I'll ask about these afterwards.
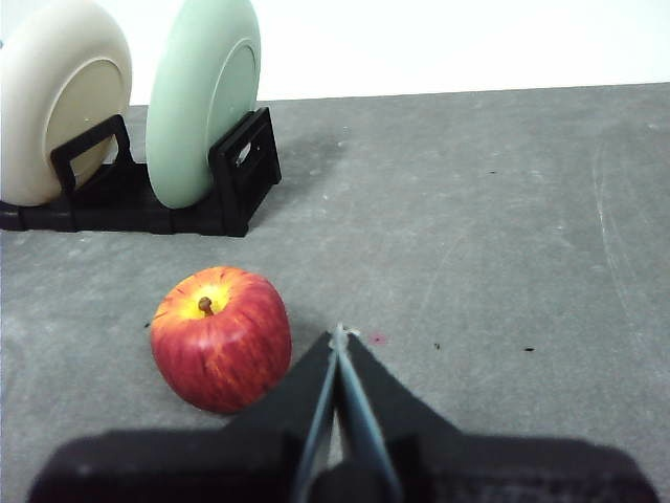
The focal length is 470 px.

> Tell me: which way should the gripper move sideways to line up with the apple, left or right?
left
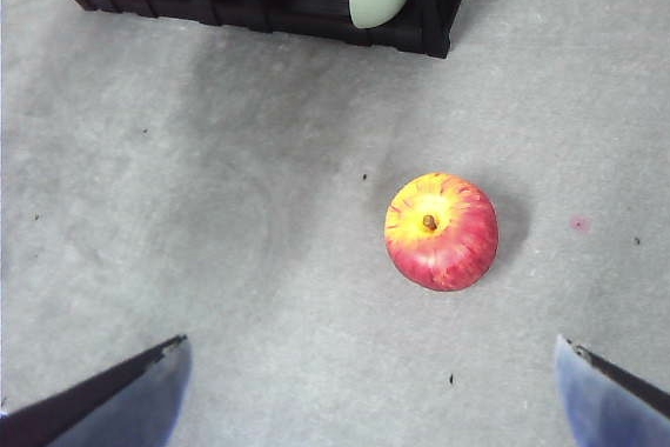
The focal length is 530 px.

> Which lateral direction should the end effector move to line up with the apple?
right
